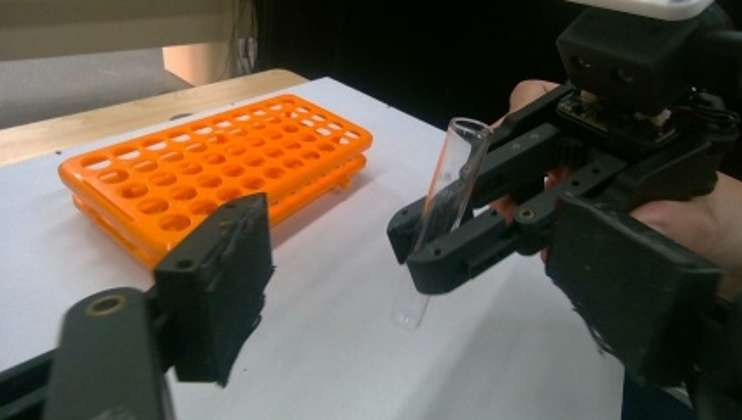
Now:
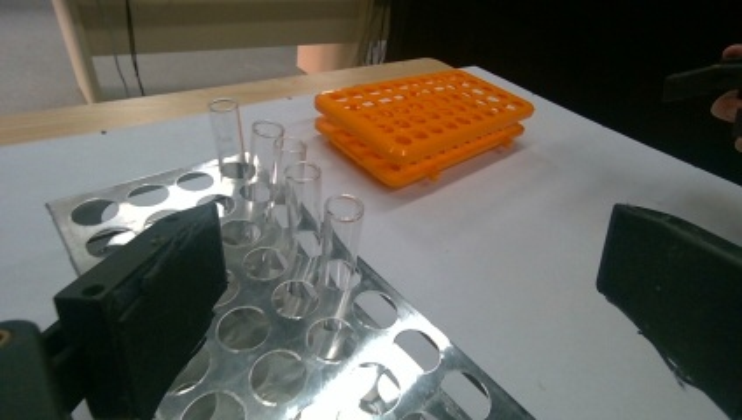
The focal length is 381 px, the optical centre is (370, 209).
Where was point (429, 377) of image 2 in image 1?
out of view
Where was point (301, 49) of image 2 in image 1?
[167, 51]
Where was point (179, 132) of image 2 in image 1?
out of view
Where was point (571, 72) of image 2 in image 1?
[442, 67]
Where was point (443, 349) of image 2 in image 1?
out of view
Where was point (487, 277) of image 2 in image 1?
[294, 401]
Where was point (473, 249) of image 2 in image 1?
[282, 356]
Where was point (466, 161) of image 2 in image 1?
[295, 214]
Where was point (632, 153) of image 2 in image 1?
hidden
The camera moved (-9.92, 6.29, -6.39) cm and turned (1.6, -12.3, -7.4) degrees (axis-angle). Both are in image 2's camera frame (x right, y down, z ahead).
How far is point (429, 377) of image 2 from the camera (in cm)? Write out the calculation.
In image 1: out of view, so can't triangulate
Estimated depth ≈ 13.9 cm
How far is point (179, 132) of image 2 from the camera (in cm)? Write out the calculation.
In image 1: out of view, so can't triangulate
Estimated depth ≈ 36.9 cm
